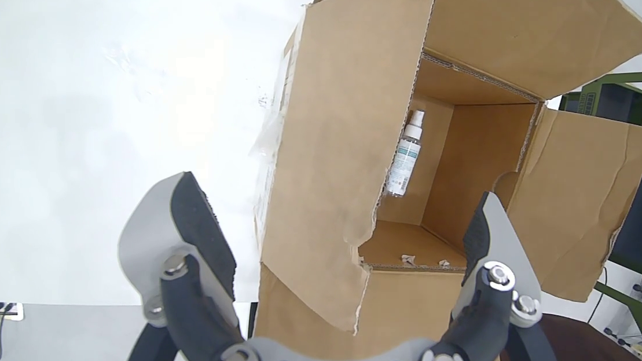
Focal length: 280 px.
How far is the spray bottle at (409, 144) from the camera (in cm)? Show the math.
True size ≈ 14.0 cm
Opposite edges: (393, 196), (420, 110)
Size in the image = √((420 − 393)² + (196 − 110)²) = 90 px
Distance from the camera = focal length × true size ÷ size in the image = 280 × 14.0 ÷ 90 = 43.6 cm
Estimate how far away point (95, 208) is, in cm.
33.9
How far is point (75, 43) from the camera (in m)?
0.293
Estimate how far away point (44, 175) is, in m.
0.312
